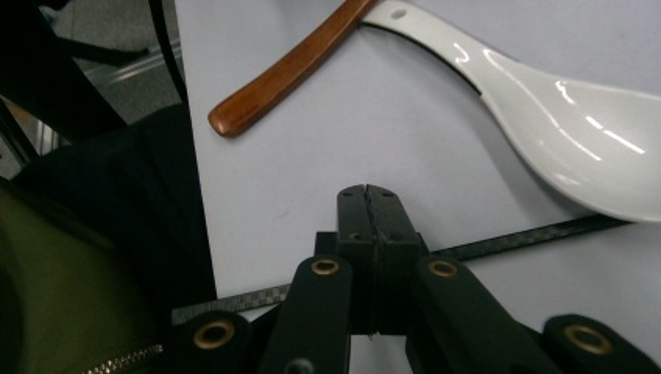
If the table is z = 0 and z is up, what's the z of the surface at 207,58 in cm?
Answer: Its height is 0.0 cm.
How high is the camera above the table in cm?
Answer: The camera is at 11.6 cm.
